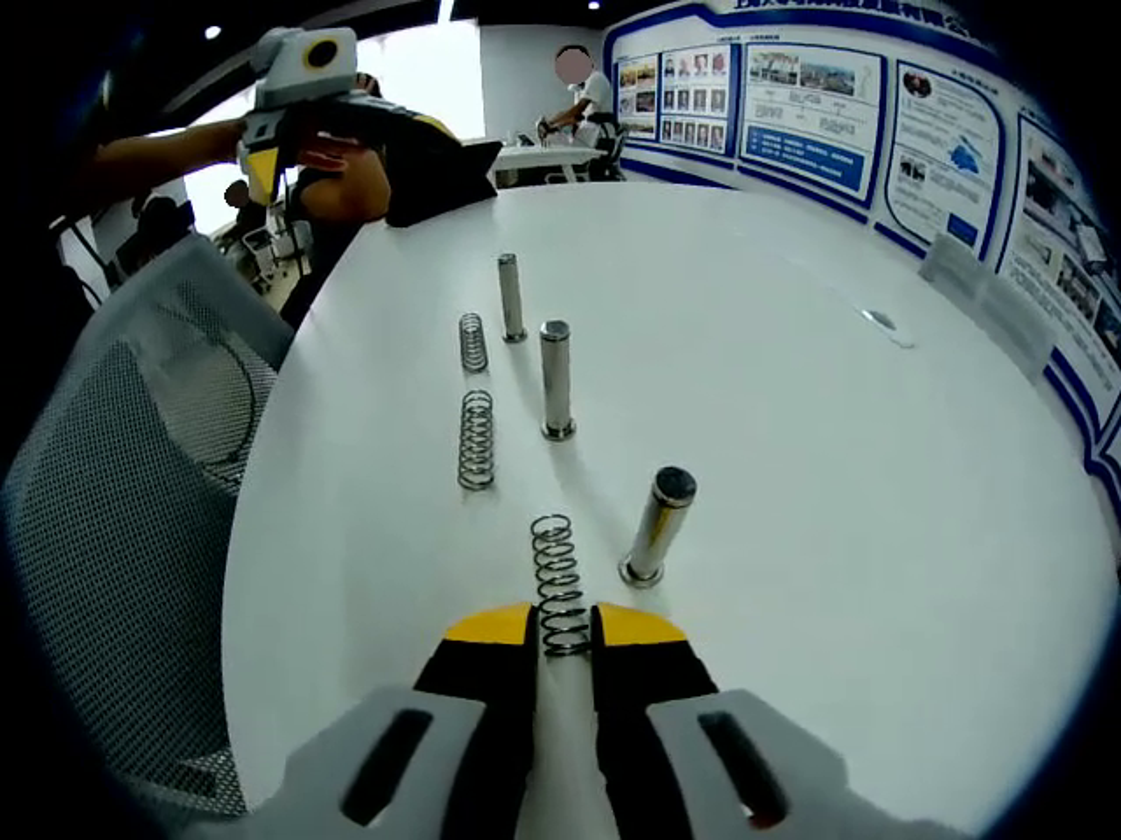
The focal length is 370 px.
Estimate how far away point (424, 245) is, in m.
0.41
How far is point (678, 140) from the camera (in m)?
2.50
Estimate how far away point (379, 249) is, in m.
0.42
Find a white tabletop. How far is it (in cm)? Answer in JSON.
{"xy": [841, 527], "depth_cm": 13.6}
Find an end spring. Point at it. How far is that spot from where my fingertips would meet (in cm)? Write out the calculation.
Where the fingertips would meet: pixel (578, 601), depth ≈ 12.5 cm
End spring: pixel (557, 588), depth ≈ 12.7 cm
Ahead = object depth - fingertip depth = 12.7 - 12.5 = 0.2 cm
Right of the fingertips ≈ -0.7 cm
Down from the fingertips ≈ -0.5 cm
Total distance = √(ahead² + right² + down²) = √(0.2² + (-0.7)² + (-0.5)²) = 0.9 cm
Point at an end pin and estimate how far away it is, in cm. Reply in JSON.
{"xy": [657, 522], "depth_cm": 9.4}
